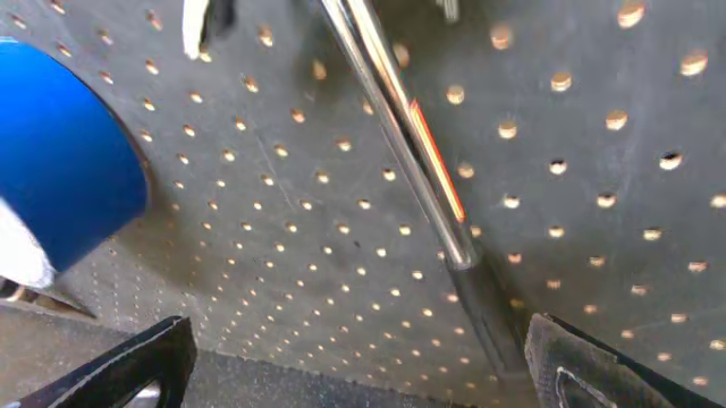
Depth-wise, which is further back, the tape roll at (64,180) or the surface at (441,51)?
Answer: The tape roll at (64,180)
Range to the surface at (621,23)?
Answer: About 8.1 cm
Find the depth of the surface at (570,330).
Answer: About 8.7 cm
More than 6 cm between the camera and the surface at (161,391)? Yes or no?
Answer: Yes
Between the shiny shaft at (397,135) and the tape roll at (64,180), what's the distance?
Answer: About 13.4 cm
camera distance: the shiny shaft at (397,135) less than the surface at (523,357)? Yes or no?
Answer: Yes
